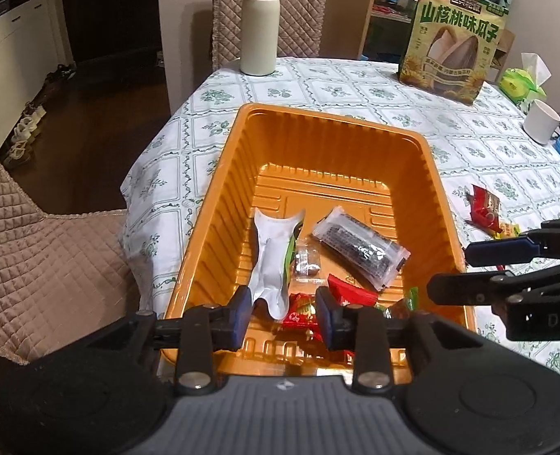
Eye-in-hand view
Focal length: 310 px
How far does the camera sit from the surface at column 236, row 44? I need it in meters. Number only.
0.999
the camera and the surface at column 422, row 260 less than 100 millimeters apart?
no
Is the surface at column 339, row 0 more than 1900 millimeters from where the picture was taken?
no
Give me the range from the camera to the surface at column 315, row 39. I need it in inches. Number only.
41.1
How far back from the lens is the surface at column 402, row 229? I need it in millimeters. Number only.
302
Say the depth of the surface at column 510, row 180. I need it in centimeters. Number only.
39.6
